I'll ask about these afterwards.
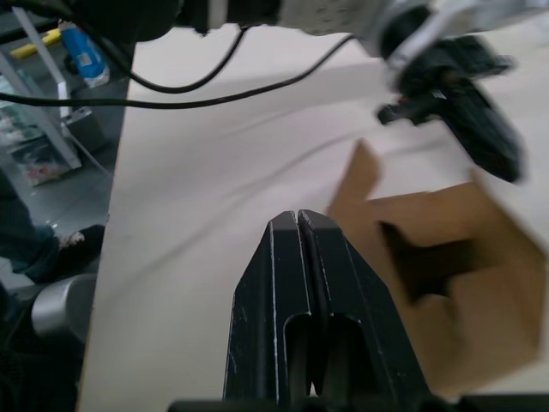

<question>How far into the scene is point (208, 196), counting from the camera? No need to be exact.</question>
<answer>About 10 inches.</answer>
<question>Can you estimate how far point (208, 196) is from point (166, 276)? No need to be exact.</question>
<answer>3 inches or so.</answer>
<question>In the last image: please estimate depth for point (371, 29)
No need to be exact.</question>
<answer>Point (371, 29) sits about 9 inches away.</answer>
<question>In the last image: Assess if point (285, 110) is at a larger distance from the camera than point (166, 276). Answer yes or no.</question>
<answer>yes</answer>
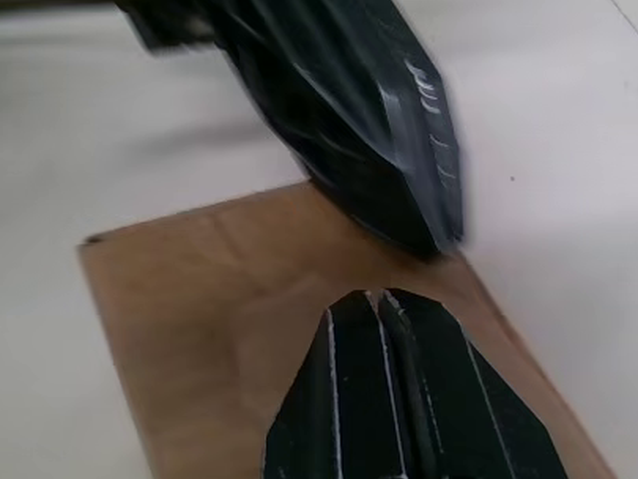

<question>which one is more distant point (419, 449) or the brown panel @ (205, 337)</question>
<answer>The brown panel @ (205, 337) sits farther back.</answer>
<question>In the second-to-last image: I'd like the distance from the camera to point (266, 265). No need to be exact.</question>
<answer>I'd estimate 3 inches.</answer>
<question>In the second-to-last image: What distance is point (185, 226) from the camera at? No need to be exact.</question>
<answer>Approximately 10 inches.</answer>
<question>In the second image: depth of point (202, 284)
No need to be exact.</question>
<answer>The depth is 4 inches.</answer>
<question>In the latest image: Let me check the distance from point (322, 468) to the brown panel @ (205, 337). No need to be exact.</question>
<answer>Looks like 2 inches.</answer>
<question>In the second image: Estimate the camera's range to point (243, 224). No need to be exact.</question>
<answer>Approximately 5 inches.</answer>
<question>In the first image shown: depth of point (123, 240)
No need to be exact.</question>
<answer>Point (123, 240) sits about 9 inches away.</answer>
